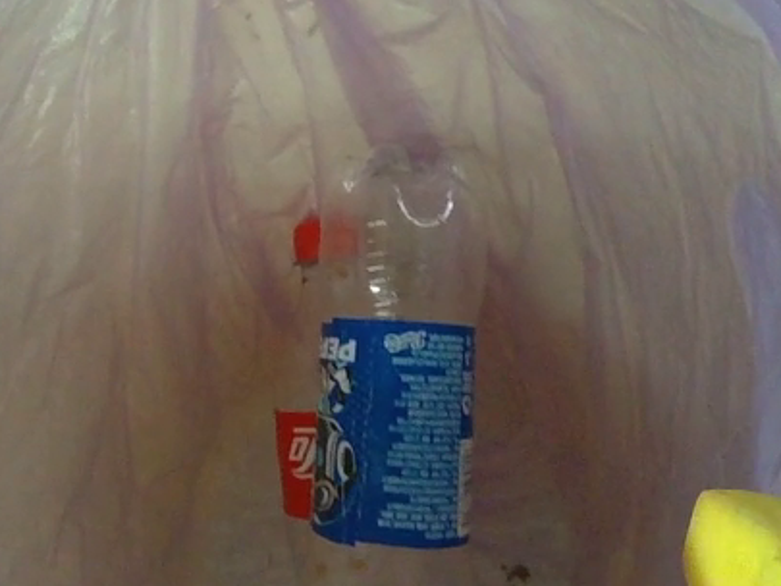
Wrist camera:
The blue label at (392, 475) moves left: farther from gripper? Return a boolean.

False

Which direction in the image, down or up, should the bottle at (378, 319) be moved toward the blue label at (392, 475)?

down

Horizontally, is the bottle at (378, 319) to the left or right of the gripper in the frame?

right

